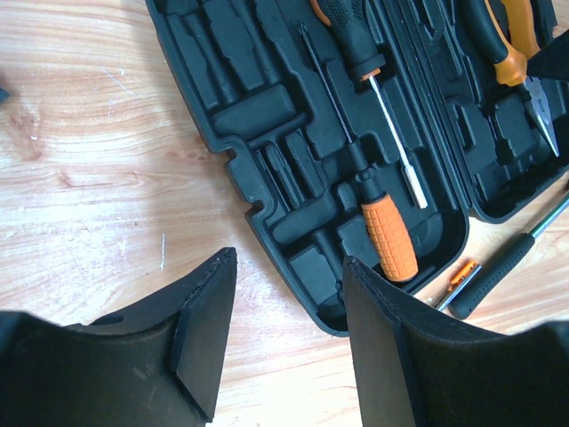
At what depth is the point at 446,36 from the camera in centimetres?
27.0

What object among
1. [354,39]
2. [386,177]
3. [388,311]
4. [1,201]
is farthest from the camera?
[386,177]

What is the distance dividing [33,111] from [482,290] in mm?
345

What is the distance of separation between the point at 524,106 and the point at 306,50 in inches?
7.66

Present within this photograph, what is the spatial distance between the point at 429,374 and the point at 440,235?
240mm

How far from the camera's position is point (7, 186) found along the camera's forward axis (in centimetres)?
18.2

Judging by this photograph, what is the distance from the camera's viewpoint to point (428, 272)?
25.3 cm

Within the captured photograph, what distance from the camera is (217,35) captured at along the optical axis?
0.19m

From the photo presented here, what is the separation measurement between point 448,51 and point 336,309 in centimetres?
21.8

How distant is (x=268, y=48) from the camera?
0.20 metres

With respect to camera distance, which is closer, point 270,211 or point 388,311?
point 388,311

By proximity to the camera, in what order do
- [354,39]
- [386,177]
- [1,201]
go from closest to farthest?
[1,201], [354,39], [386,177]

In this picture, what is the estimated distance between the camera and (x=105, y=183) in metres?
0.20

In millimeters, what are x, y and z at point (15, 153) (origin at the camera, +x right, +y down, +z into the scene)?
(-146, -34, 182)

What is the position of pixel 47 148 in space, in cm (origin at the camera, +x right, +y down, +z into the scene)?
(-13.2, -3.7, 18.7)

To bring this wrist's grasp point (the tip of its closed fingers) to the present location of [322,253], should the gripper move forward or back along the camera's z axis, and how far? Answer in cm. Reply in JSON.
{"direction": "forward", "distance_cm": 7.6}

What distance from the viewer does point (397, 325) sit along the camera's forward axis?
0.07 meters

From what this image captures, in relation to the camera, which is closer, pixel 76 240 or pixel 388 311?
pixel 388 311

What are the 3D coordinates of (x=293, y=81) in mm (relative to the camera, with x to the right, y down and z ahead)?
(2, -82, 211)

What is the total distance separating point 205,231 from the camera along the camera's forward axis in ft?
0.73

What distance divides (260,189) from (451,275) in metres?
0.20

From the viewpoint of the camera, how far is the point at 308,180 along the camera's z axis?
0.709ft

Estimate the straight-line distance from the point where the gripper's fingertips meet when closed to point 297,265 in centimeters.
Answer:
6.9

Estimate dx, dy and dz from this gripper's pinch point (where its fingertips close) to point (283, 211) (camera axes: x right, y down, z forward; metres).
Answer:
(-0.003, -0.022, 0.061)

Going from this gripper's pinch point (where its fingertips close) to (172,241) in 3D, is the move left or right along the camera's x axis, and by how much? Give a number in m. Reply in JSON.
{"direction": "left", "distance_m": 0.072}

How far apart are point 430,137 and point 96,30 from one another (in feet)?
0.72

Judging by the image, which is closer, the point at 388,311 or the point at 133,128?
the point at 388,311
